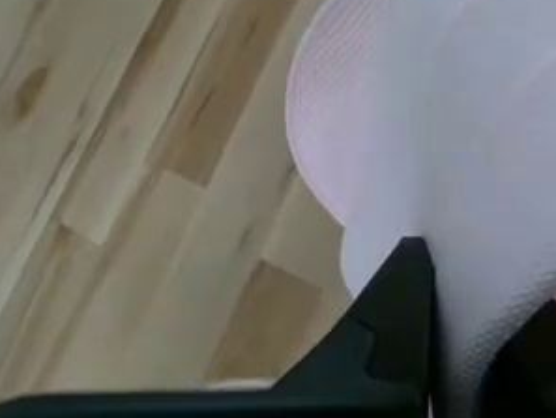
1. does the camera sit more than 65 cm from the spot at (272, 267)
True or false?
false
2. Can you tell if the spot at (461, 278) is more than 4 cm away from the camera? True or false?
true
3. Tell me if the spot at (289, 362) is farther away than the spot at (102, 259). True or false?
false
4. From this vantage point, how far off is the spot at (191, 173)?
It's about 31.5 cm away.
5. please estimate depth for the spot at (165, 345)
It's about 29.9 cm away.
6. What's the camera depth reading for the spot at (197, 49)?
33.4 cm.
